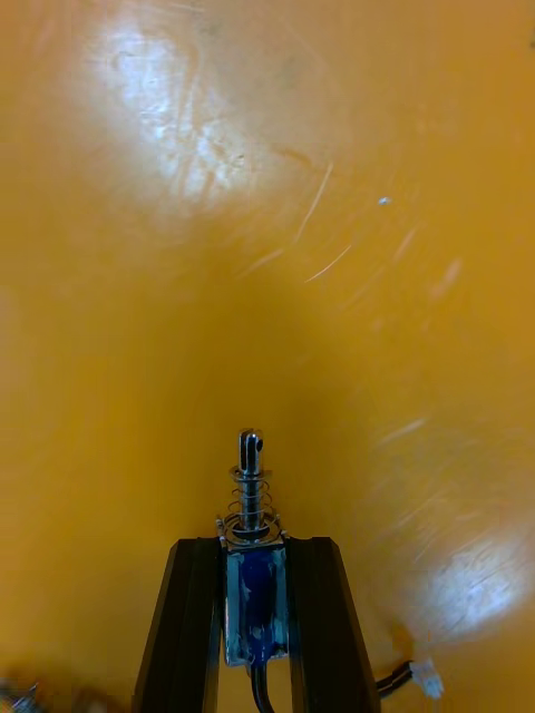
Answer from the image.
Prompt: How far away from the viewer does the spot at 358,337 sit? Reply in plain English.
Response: Somewhere near 11.2 cm.

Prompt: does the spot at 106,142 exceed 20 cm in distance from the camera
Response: no

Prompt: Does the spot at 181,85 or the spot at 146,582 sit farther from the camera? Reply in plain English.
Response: The spot at 146,582 is further.

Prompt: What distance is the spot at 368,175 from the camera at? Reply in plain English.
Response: I'd say 10.5 cm.

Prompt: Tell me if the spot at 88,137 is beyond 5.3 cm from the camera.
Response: yes

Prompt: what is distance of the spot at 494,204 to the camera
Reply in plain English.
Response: The spot at 494,204 sits about 10.8 cm away.

